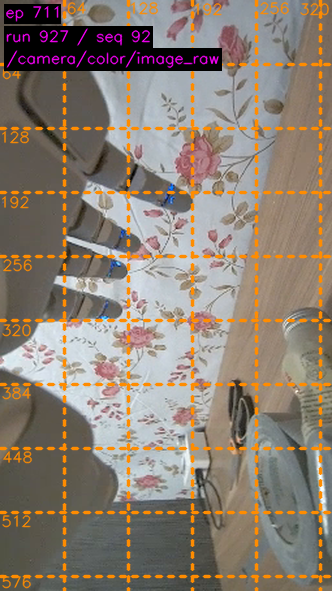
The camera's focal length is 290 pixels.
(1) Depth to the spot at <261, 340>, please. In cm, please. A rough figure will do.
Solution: 44cm
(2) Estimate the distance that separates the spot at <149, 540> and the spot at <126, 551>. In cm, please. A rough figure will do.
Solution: 12cm
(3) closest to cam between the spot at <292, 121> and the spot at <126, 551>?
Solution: the spot at <292, 121>
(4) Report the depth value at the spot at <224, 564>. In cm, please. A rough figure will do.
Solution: 63cm
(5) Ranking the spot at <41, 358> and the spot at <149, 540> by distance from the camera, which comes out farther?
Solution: the spot at <149, 540>
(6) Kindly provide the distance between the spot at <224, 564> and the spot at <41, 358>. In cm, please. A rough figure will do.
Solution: 52cm
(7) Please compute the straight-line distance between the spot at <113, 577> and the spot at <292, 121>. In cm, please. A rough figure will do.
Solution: 206cm
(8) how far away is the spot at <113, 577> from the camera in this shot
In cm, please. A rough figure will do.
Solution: 156cm
